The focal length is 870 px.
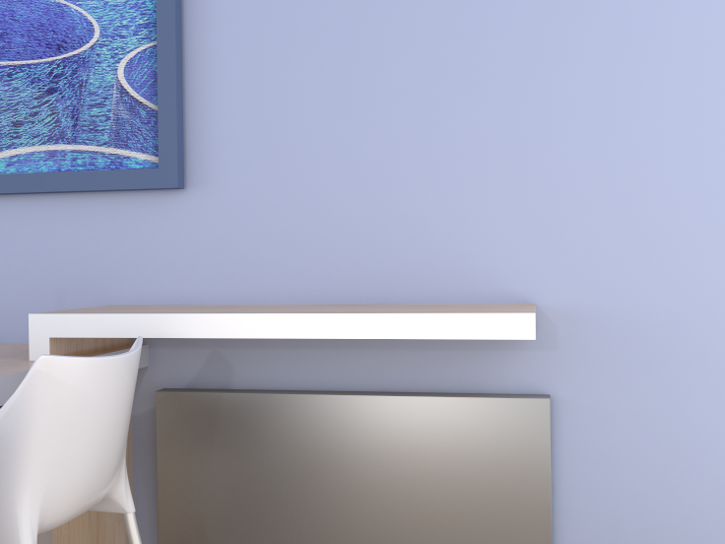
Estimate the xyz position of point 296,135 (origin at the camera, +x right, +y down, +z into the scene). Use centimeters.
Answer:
(-20, -41, 260)

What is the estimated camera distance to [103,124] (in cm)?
265

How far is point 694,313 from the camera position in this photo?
2390mm

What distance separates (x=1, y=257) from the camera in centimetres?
280

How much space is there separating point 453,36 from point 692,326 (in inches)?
41.4

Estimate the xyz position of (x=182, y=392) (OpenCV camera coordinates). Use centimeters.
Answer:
(-54, 36, 260)

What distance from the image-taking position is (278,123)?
2.61 meters

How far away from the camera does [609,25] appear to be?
2.43 meters

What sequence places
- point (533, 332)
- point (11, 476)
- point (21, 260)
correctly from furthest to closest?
1. point (21, 260)
2. point (533, 332)
3. point (11, 476)

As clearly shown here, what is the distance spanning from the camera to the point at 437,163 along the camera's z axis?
252cm

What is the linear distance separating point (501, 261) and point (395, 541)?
850 mm

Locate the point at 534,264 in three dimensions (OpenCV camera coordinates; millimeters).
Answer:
(486, -21, 2473)

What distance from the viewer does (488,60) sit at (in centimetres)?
249

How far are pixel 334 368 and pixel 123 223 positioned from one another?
80cm

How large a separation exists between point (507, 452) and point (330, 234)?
2.65 ft

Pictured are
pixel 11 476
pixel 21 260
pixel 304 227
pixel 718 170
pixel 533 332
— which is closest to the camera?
pixel 11 476

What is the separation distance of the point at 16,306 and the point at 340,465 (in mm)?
1172

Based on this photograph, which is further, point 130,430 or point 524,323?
point 130,430

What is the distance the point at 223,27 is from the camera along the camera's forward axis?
2645 mm

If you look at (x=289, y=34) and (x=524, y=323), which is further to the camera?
(x=289, y=34)

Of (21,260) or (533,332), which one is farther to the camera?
(21,260)

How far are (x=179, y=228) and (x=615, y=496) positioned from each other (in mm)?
1496

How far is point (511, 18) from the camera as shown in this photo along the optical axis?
97.5 inches
